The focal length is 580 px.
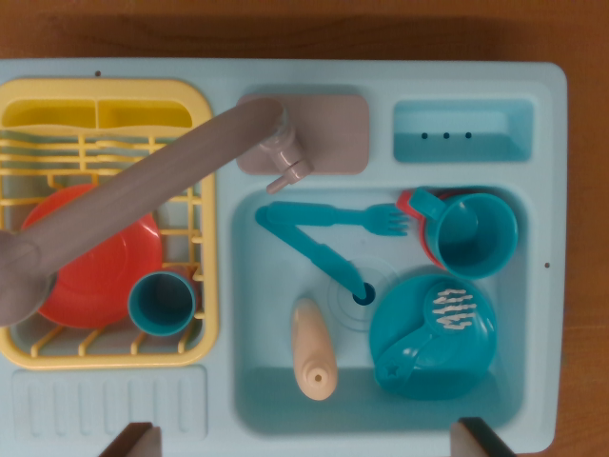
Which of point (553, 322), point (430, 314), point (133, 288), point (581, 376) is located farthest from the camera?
point (581, 376)

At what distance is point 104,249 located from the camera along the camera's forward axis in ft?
1.366

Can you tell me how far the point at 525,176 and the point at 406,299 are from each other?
0.125 meters

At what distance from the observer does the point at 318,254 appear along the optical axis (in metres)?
0.450

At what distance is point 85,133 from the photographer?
0.395 m

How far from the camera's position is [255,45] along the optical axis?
47.3cm

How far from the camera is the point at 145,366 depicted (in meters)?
0.384

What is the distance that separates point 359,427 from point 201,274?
15.5 centimetres

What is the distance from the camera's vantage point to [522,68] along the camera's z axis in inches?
15.32

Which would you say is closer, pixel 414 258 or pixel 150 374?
pixel 150 374

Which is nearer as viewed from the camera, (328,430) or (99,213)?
(99,213)

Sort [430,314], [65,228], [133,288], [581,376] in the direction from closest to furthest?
1. [65,228]
2. [133,288]
3. [430,314]
4. [581,376]

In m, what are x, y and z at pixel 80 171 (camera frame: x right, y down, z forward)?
(-0.160, -0.044, 0.411)

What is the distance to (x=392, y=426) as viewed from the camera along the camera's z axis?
0.413 metres

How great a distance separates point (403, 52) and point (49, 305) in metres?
0.332

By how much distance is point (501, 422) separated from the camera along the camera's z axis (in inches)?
16.30

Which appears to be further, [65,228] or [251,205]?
[251,205]

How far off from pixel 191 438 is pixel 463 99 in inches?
11.53

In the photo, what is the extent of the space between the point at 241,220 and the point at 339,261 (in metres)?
0.085

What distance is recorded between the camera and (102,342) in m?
0.401

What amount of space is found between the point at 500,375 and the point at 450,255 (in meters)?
0.102

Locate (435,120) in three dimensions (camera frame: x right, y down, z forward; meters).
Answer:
(0.093, -0.084, 0.426)

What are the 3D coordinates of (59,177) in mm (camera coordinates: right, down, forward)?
(-177, -41, 418)
